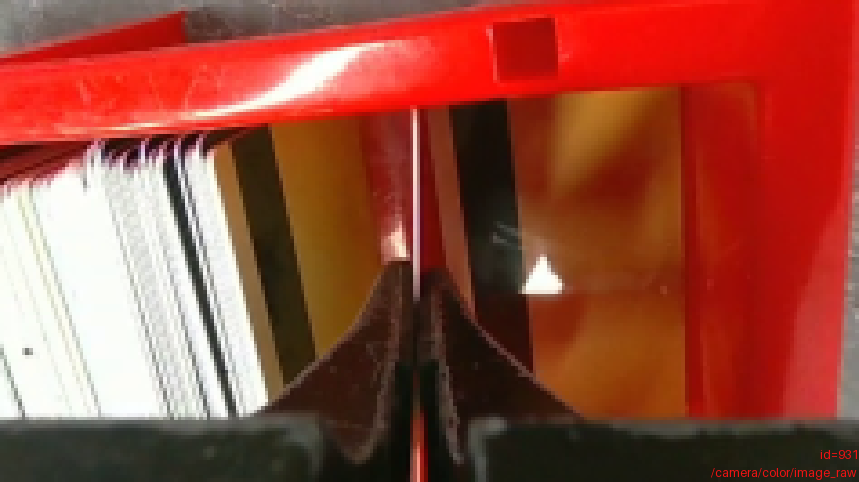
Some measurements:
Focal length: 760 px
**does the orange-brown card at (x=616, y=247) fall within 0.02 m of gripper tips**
No

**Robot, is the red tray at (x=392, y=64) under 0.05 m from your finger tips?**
No

